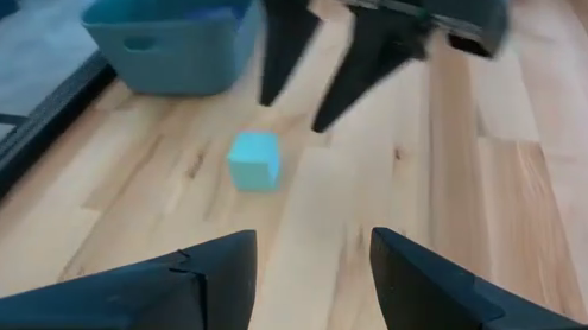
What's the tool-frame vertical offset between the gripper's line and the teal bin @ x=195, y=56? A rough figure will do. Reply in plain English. To line the gripper up with the teal bin @ x=195, y=56 in its own frame, it must move 4 cm up.
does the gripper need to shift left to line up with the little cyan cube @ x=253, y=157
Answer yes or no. yes
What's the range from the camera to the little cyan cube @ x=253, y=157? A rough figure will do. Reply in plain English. The picture puts the little cyan cube @ x=253, y=157 at a depth of 26 cm.
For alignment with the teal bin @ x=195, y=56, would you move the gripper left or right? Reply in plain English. To line up with the teal bin @ x=195, y=56, the gripper must shift left.
